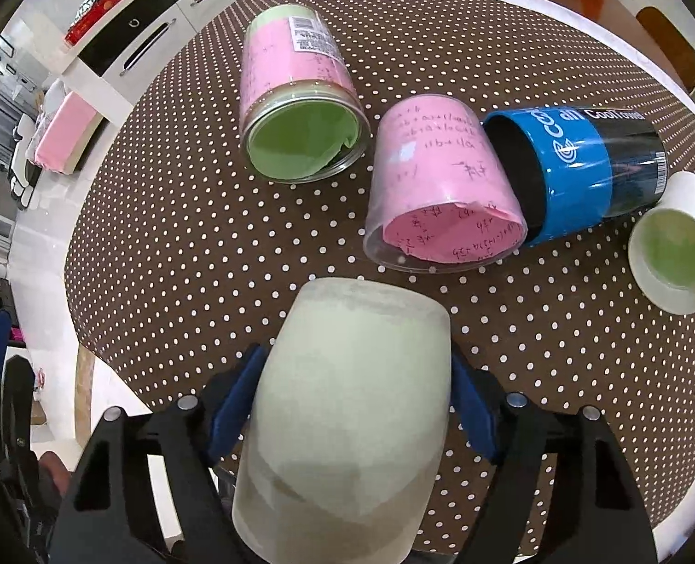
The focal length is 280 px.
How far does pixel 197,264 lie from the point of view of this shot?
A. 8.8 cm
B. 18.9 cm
B

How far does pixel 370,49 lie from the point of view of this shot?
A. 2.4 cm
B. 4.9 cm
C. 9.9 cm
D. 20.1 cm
D

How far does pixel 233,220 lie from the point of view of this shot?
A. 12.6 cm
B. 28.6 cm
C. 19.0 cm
C

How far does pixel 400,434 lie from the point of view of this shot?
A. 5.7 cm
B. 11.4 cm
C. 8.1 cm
C

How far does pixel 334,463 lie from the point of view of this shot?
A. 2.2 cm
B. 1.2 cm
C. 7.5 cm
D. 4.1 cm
C

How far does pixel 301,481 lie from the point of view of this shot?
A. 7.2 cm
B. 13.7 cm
A

